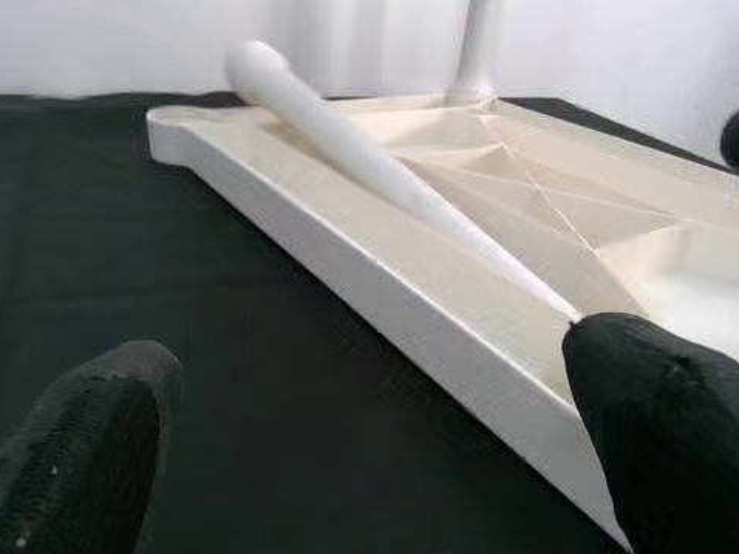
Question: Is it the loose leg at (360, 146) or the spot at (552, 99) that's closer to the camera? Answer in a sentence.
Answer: Weighing the loose leg at (360, 146) against the spot at (552, 99) for camera distance, the nearer is the loose leg at (360, 146).

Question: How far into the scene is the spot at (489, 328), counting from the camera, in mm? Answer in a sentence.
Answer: Looking through the camera, the spot at (489, 328) is about 248 mm away.

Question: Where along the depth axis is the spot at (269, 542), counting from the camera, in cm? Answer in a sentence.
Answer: The camera is separated from the spot at (269, 542) by 19.8 cm.

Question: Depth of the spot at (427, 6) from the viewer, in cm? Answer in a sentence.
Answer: The camera is separated from the spot at (427, 6) by 73.8 cm.

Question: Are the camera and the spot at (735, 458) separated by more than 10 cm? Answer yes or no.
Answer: no

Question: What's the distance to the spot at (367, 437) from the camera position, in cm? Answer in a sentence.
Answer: Seen from the camera, the spot at (367, 437) lies at a depth of 24.6 cm.

